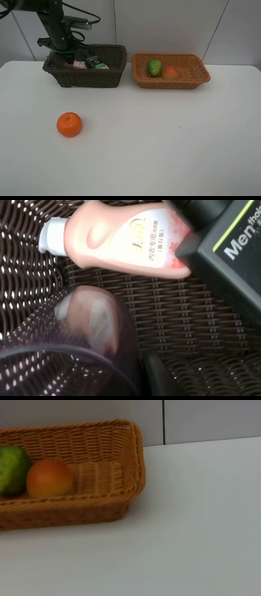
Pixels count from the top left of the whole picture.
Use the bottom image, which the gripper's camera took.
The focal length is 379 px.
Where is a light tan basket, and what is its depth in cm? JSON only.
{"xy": [106, 476], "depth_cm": 57.0}
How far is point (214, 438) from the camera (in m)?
0.620
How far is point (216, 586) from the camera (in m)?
0.434
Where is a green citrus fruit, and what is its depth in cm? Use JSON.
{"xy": [7, 470], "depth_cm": 50.5}
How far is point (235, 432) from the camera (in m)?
0.612
